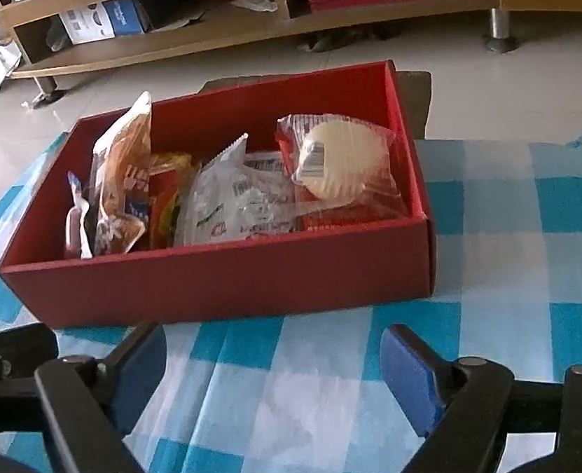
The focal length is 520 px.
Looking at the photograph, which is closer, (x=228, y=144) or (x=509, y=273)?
(x=509, y=273)

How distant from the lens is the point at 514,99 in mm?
823

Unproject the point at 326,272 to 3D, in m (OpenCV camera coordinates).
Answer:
(0.020, 0.021, 0.294)

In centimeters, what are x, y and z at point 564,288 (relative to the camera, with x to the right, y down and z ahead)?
(16.8, 3.3, 28.9)

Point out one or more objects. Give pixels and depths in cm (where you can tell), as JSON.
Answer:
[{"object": "blue-and-white checked cloth", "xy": [545, 284], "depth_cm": 29.4}, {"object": "upright orange bag", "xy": [122, 182], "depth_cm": 32.7}, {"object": "red box", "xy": [224, 281], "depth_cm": 30.3}, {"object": "clear wrapper", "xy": [340, 157]}]

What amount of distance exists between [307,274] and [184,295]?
7.8 centimetres

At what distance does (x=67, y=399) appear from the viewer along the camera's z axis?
7.8 cm

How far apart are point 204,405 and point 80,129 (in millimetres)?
272

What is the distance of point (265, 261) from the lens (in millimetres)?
289

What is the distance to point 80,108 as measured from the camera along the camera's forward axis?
3.815ft

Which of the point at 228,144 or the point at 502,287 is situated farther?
the point at 228,144

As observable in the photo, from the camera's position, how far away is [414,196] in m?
0.28

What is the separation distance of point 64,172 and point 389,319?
0.28m

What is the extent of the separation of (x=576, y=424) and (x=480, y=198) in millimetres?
306

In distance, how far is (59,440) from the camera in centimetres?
6.6

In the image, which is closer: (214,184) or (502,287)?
(502,287)

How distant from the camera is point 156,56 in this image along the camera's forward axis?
3.281 ft

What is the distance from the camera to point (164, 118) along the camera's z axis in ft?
1.40
